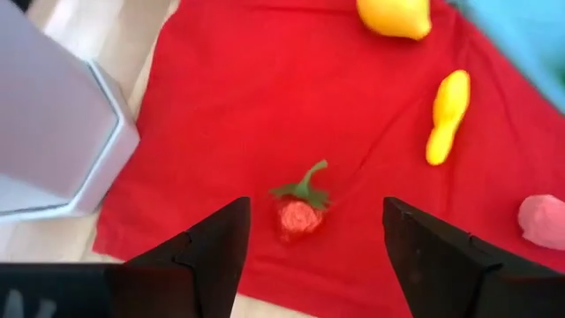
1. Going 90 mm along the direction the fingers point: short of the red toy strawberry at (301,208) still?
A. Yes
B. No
B
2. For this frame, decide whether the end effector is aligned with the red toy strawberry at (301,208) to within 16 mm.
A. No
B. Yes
A
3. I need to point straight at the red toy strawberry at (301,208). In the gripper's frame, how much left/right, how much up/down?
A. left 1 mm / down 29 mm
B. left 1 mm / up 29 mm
A
